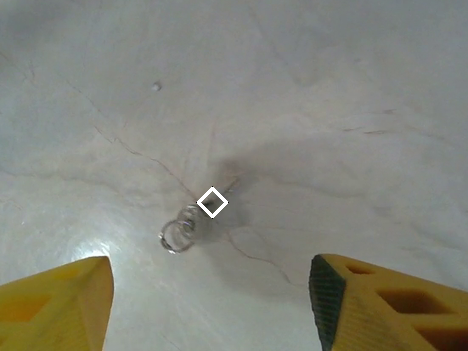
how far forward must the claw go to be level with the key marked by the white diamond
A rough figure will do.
Approx. 5 centimeters
